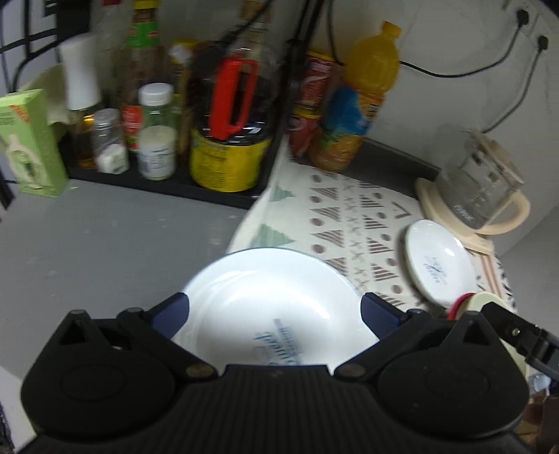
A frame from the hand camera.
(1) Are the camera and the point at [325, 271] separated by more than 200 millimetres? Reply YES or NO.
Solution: YES
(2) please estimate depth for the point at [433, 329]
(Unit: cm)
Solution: 7.8 centimetres
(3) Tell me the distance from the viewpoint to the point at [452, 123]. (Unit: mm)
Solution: 441 millimetres
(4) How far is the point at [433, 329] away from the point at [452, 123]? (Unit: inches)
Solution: 22.3 inches
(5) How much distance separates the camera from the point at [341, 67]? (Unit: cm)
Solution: 35.2 centimetres
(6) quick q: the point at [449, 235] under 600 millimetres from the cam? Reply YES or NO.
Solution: YES
